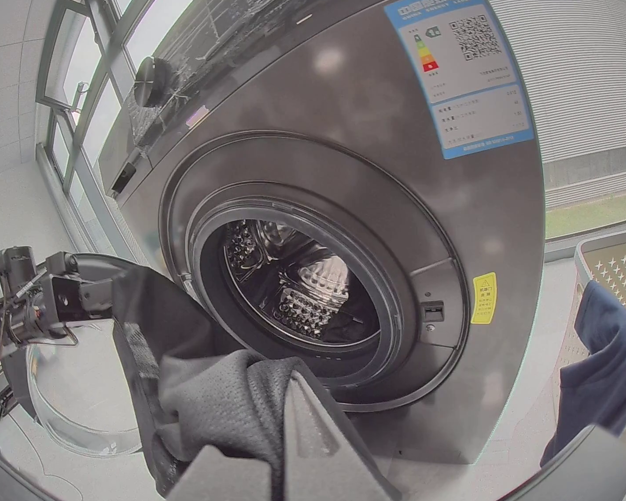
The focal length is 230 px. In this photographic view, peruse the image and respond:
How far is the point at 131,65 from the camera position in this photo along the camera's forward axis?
3.055ft

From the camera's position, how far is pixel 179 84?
0.550 ft

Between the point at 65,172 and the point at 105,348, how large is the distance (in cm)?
352.0

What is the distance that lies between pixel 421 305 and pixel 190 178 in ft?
0.947

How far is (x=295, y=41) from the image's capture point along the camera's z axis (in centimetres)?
12.9

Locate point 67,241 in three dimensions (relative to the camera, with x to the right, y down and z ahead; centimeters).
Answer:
(-348.9, -13.5, 212.4)

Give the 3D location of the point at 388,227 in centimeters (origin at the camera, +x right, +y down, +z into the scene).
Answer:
(6.3, -1.9, 18.9)

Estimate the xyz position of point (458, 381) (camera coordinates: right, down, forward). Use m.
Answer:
(0.175, 0.149, 0.226)

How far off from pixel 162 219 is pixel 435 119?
0.358 metres

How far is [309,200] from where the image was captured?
206mm

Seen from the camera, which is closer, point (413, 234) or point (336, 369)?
point (413, 234)

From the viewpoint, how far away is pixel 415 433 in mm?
319

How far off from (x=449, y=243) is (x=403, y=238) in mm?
37

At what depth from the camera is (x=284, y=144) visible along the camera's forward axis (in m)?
0.181

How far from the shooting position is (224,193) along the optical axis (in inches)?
9.48

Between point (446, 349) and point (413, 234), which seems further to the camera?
point (446, 349)

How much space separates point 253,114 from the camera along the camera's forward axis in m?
0.171

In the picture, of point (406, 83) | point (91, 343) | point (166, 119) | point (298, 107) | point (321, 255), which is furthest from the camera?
point (321, 255)

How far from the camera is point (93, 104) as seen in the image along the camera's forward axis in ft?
3.844

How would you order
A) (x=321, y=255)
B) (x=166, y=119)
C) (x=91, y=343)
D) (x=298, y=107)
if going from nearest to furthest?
(x=298, y=107), (x=166, y=119), (x=91, y=343), (x=321, y=255)

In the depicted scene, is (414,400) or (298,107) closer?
(298,107)

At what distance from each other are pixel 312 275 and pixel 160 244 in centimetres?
40.8

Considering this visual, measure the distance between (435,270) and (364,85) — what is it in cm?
15.4
